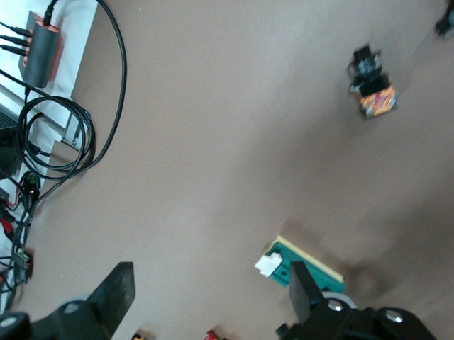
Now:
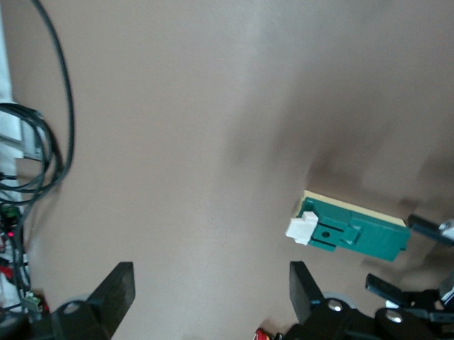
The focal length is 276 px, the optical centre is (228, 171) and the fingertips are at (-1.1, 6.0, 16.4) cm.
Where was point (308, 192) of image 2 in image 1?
[280, 237]
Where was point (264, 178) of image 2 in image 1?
[251, 216]
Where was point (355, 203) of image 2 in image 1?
[312, 255]
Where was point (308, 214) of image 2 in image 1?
[276, 255]
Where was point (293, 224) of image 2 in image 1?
[262, 260]
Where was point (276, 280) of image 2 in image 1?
[235, 296]
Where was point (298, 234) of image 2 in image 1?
[263, 267]
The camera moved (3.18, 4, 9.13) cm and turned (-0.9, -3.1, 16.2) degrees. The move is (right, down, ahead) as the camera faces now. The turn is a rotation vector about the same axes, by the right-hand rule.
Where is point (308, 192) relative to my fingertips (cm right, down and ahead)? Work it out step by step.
Same point in image 1: (280, 237)
Lens distortion: small
Without the rotation = (280, 237) rotated by (0.9, 3.1, -16.2) degrees = (311, 214)
Parallax in y = 214 − 192 = 22 px
Pixels from centre = 214 − 171 = 43 px
Depth = (focal length × move down − pixels from centre × move ahead) ÷ parallax = (276 × 4 − 43 × 9.13) ÷ 22 = (1104 − 392.59) ÷ 22 = 711.41 ÷ 22 = 32.3 cm
Right of the camera = (x − centre x) × depth ÷ focal length = (308 − 228) × 32.3 ÷ 276 = 9.4 cm
Down from the camera = (y − centre y) × depth ÷ focal length = (192 − 171) × 32.3 ÷ 276 = 2.5 cm
From the fingertips = (right, down, depth) − fingertips = (9.4, 2.5, 32.3) − (-1.1, 6.0, 16.4) = (10.5, -3.5, 15.9) cm
Is that point where the fingertips would close? no
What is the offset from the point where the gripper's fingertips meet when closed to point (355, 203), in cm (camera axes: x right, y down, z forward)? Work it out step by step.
Same point in image 1: (312, 255)
Lens distortion: small
Without the rotation = (312, 255) rotated by (0.9, 3.1, -16.2) degrees = (348, 223)
Parallax in y = 223 − 203 = 20 px
Pixels from centre = 223 − 171 = 52 px
Depth = (focal length × move down − pixels from centre × move ahead) ÷ parallax = (276 × 4 − 52 × 9.13) ÷ 20 = (1104 − 474.76) ÷ 20 = 629.24 ÷ 20 = 31.5 cm
Right of the camera ≈ 14.6 cm
Down from the camera ≈ 3.7 cm
From the fingertips = (right, down, depth) − fingertips = (14.6, 3.7, 31.5) − (-1.1, 6.0, 16.4) = (15.7, -2.3, 15.1) cm
Is that point where the fingertips would close? no
